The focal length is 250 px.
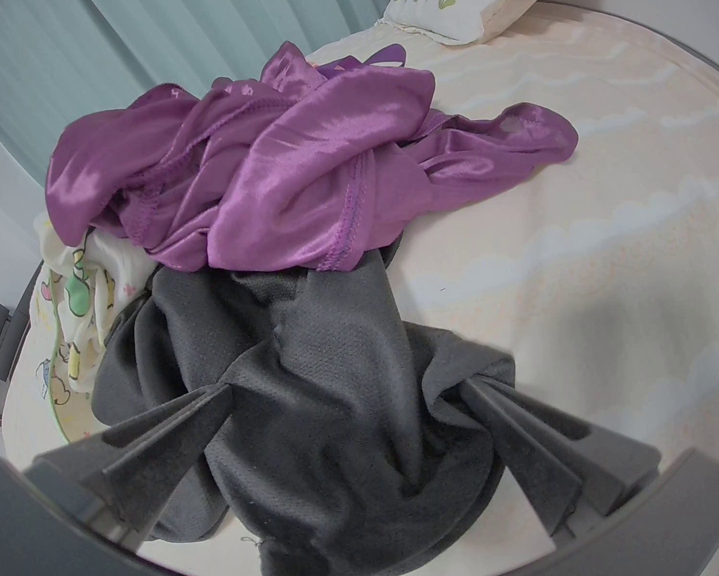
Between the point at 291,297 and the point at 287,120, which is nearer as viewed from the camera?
the point at 287,120

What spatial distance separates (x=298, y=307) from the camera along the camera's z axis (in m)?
0.099

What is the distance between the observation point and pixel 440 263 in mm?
109

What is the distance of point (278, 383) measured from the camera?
0.271 ft

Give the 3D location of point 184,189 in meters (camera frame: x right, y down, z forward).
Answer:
(-0.070, -0.038, 0.082)

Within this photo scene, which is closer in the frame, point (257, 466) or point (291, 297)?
point (257, 466)

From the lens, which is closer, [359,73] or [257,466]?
[257,466]

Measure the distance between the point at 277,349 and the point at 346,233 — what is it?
53 millimetres

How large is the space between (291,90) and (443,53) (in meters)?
0.268

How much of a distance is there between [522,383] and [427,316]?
0.043 meters

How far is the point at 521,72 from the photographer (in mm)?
166

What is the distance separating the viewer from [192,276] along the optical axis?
0.101 meters

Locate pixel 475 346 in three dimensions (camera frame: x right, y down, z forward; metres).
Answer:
(0.041, 0.021, 0.085)

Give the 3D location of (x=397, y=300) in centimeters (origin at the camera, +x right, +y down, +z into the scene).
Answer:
(1.6, 0.5, 10.8)

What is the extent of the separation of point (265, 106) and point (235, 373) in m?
0.111

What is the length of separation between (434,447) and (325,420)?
37 mm

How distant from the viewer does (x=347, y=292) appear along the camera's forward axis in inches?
3.78

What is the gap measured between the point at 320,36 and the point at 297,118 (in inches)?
52.01

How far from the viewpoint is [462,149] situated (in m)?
0.117

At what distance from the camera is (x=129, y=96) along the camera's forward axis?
829mm

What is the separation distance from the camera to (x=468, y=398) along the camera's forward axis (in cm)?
8.0
